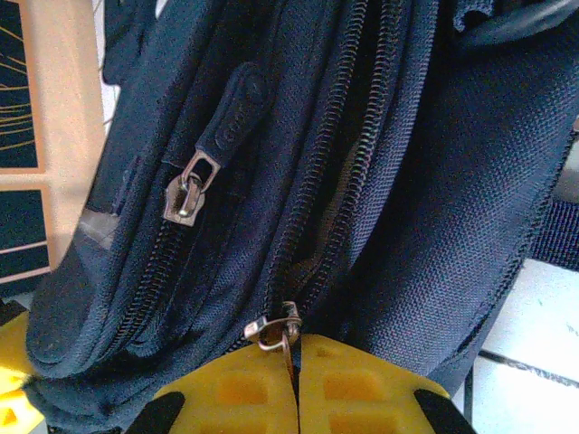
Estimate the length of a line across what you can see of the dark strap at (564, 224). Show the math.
Actual size: about 2.4 cm
Endpoints: (553, 264), (571, 202)
Size in pixels = sqrt((571 - 553)^2 + (264 - 202)^2) = 65 px
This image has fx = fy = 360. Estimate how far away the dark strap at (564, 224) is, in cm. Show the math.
Distance = focal length * actual size / size in pixels = 360 * 2.4 / 65 = 13.3 cm
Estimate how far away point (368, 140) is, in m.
0.086
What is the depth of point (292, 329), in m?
0.079
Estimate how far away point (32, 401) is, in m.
0.169
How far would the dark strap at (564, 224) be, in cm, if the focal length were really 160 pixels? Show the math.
Distance = focal length * actual size / size in pixels = 160 * 2.4 / 65 = 5.9 cm
